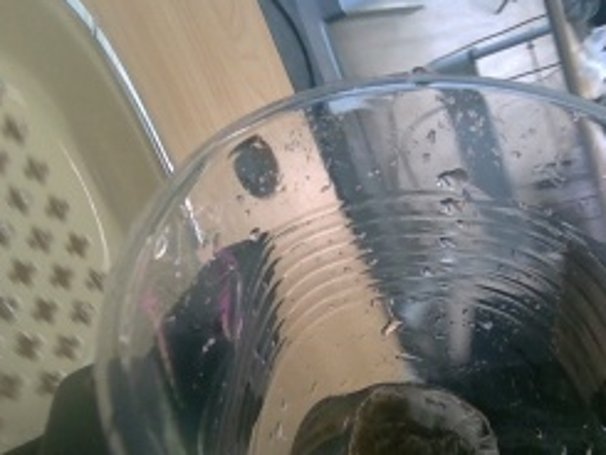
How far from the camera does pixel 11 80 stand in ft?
0.564

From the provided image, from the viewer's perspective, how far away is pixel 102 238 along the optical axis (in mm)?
185

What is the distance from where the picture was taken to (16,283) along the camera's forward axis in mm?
161

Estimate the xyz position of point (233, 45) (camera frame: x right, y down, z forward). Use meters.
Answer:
(-0.049, -0.135, 0.414)

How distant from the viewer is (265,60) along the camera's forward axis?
1.447 ft

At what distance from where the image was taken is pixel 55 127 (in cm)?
17.9

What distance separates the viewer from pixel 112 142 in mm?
182

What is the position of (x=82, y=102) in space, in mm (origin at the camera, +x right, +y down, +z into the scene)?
(-67, -39, 178)

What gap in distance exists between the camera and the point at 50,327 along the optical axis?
0.543 feet

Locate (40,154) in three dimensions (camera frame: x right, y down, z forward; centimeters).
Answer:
(-7.8, -2.2, 17.5)

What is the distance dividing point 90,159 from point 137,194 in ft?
0.058

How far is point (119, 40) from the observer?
33.1 cm

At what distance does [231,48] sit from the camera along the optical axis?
16.15 inches

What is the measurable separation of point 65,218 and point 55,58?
1.90 inches

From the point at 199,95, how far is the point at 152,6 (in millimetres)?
60
